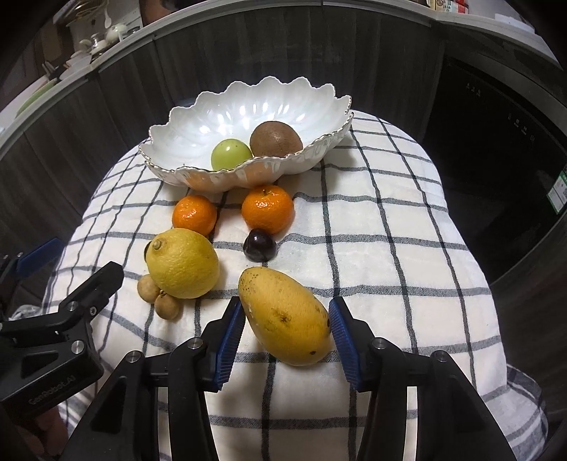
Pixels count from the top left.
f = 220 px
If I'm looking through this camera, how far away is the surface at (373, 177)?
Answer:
Roughly 24.4 cm.
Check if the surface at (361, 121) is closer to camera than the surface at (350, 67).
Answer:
yep
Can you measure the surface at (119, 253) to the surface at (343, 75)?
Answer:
Roughly 77.9 cm in a straight line.
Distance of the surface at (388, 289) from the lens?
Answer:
16.6 cm.
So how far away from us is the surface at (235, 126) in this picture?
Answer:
I'd estimate 32.9 cm.
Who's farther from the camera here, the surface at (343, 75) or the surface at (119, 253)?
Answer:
The surface at (343, 75) is deeper.
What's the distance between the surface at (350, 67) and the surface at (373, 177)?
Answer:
They're about 58.4 cm apart.
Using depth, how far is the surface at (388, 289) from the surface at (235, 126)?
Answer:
That's roughly 33.8 cm.
